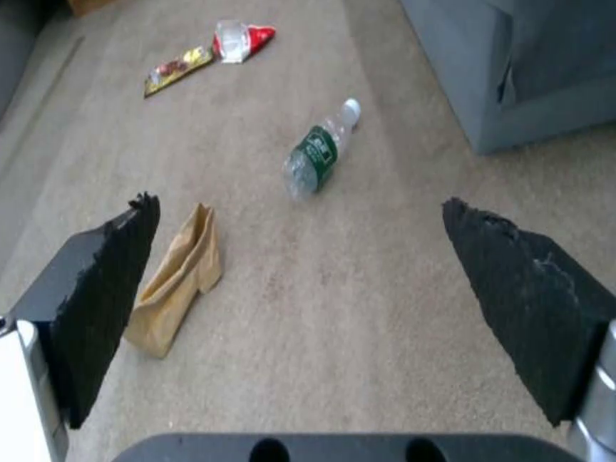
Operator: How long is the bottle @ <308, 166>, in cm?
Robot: About 17.8 cm, I think.
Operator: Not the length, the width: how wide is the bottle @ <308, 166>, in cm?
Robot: That'd be about 5.8 cm.
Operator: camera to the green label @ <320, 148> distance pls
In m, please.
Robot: It's roughly 0.543 m from the lens.
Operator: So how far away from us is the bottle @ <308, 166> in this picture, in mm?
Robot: About 534 mm.
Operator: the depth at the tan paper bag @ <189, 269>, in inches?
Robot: 20.3 in, roughly.
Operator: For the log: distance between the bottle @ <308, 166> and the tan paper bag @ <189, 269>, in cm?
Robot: It's about 21.4 cm.
